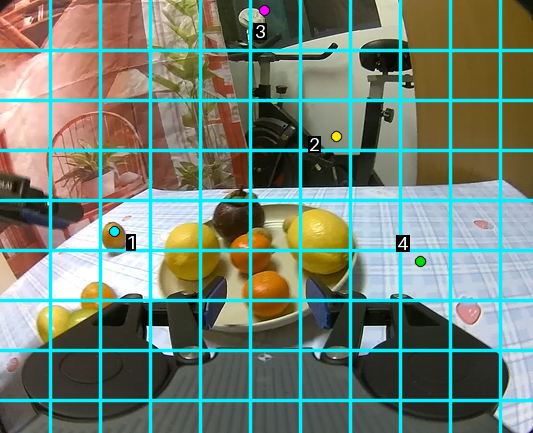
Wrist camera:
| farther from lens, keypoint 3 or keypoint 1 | keypoint 3 |
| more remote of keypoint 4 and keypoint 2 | keypoint 2 |
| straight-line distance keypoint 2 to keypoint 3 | 107.5 centimetres |
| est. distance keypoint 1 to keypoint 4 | 39.4 centimetres |
